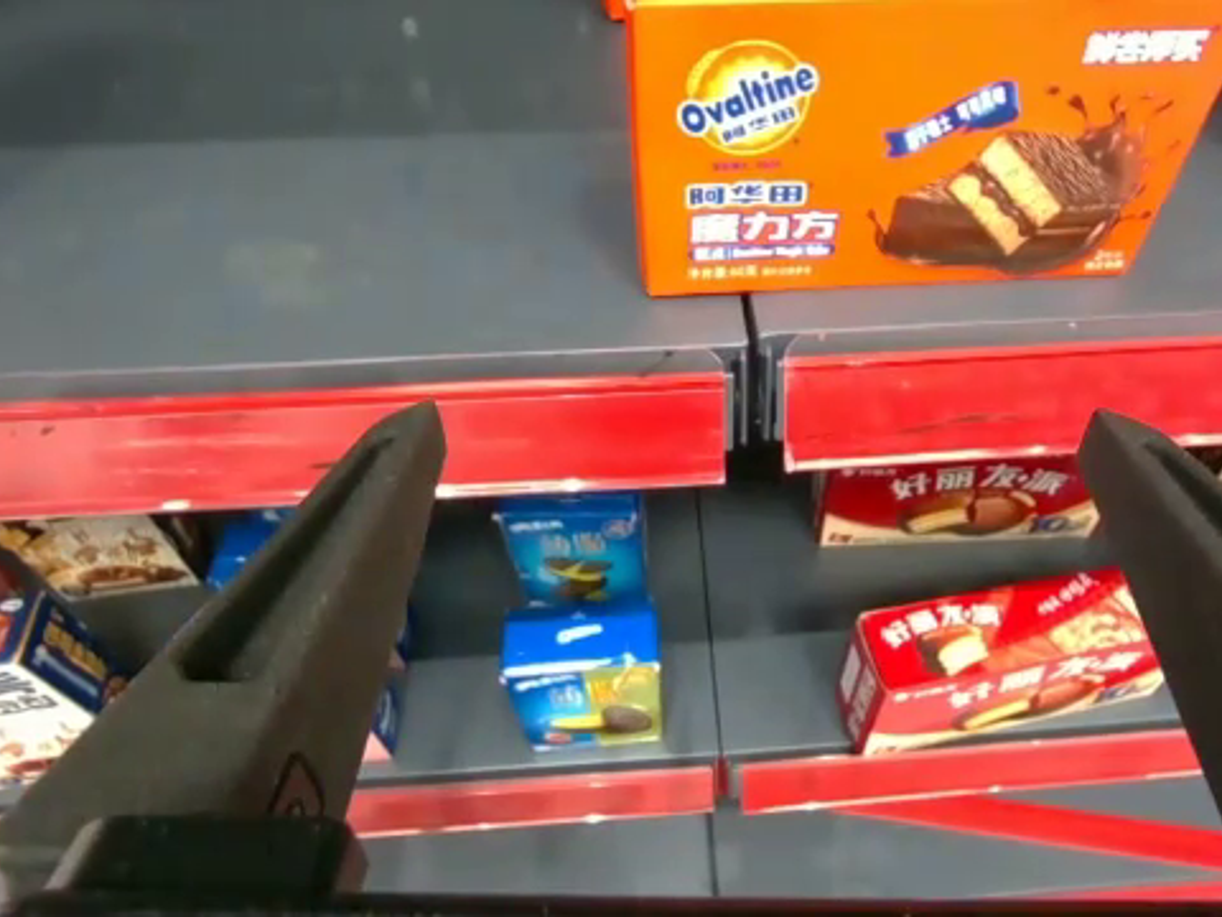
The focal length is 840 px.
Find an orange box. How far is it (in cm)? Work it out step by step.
Pixel: (943, 103)
Endpoints: (632, 147), (1190, 147)
Apparent size = 1190 - 632 = 558 px
Real size ≈ 17.5 cm
Distance from the camera = focal length * real size / apparent size = 840 * 17.5 / 558 = 26.3 cm
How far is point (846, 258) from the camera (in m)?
0.298
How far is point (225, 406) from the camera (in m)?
0.269
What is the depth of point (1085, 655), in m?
0.514
